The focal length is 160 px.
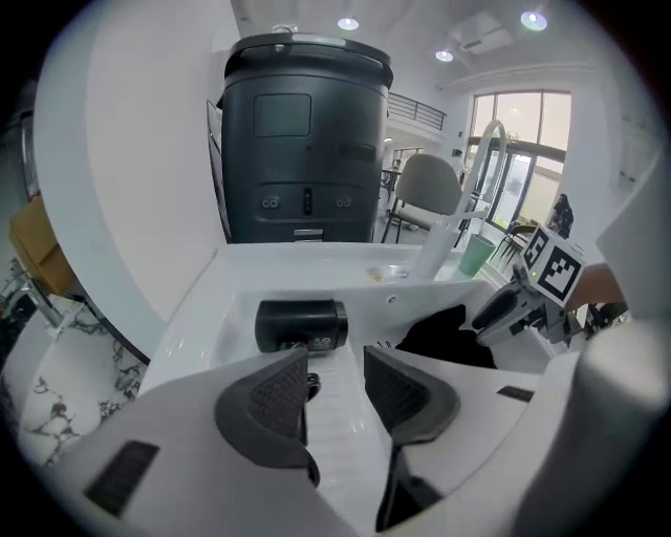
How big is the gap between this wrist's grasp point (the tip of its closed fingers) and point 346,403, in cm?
11.6

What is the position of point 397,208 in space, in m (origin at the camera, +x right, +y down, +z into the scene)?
(0.444, -0.429, 1.011)

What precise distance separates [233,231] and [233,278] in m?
0.329

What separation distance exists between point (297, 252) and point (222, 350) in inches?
8.39

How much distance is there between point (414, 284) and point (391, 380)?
0.812ft

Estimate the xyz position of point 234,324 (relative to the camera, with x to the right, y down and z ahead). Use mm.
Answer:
(-156, 86, 219)

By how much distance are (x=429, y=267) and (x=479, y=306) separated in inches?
8.94

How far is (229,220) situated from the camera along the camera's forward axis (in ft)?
1.542

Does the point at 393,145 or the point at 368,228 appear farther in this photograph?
the point at 393,145

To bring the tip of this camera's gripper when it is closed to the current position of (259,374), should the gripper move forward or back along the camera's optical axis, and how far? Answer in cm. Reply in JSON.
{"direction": "back", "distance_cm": 4.7}

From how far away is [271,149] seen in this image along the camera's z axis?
35.4 cm

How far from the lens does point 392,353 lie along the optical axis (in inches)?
3.55

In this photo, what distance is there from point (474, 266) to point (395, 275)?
22.1cm

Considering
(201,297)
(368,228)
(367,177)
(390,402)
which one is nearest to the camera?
(390,402)

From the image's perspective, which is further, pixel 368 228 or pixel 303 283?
pixel 368 228

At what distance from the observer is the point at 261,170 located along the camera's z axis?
0.383 m

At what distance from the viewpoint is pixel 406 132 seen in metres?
4.093

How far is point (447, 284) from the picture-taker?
30.4cm

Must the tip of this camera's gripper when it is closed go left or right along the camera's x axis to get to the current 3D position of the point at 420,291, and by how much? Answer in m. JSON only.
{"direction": "right", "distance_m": 0.169}

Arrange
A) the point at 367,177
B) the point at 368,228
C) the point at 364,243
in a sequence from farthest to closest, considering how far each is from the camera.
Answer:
the point at 368,228, the point at 367,177, the point at 364,243

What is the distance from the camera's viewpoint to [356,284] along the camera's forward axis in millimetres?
276

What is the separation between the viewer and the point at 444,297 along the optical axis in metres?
0.321

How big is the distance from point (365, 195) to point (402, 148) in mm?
6163

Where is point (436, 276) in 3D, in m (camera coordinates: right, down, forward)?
(0.226, 0.014, 0.312)

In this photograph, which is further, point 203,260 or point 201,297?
point 203,260

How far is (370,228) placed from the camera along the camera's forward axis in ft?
1.985

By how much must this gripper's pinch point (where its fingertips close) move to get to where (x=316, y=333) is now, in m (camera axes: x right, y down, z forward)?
(-0.028, 0.020, 0.067)
